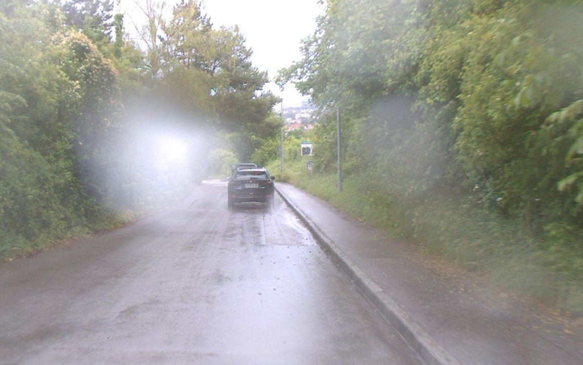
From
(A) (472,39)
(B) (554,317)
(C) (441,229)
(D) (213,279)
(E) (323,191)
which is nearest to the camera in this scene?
(B) (554,317)

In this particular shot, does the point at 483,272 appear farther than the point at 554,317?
Yes

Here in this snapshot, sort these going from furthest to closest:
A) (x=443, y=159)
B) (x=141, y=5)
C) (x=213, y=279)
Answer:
(x=141, y=5) > (x=443, y=159) > (x=213, y=279)

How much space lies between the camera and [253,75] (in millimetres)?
59611

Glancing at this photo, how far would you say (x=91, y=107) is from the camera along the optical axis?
1764 centimetres

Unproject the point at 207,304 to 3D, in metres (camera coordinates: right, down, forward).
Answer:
(-0.98, 1.35, 9.56)

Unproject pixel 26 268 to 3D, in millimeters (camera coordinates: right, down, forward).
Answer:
(-3962, 1224, 12177)

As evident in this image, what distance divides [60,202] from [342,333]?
378 inches

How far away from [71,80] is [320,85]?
31.3ft

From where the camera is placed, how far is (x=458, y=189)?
43.4 ft

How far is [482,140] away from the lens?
28.5 ft

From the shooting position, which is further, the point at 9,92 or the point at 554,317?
the point at 9,92

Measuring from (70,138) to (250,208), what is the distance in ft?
43.1

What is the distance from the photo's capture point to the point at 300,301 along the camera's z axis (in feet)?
32.8

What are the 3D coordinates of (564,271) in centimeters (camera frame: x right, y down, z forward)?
(272, 84, 829)

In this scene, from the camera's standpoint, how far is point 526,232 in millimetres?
9951

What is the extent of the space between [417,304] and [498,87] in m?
2.37

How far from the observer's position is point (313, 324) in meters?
8.65

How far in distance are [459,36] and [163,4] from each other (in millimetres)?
30216

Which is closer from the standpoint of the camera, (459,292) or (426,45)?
(459,292)

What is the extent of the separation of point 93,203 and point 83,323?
1038cm

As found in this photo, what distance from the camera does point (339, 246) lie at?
581 inches

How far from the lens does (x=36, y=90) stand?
564 inches
